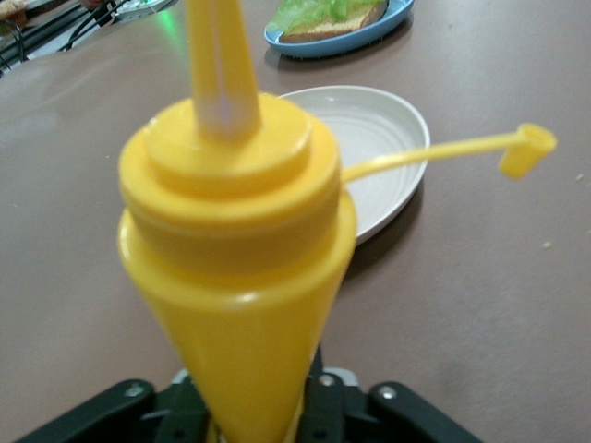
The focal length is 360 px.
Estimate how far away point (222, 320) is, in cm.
5.9
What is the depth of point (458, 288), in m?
0.185
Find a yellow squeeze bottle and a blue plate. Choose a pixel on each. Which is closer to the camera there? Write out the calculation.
Yellow squeeze bottle: pixel (236, 228), depth ~ 5.2 cm
Blue plate: pixel (300, 51), depth ~ 41.5 cm
Depths: 5.2 < 41.5
Closer to the camera: yellow squeeze bottle
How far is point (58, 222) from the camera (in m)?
0.344
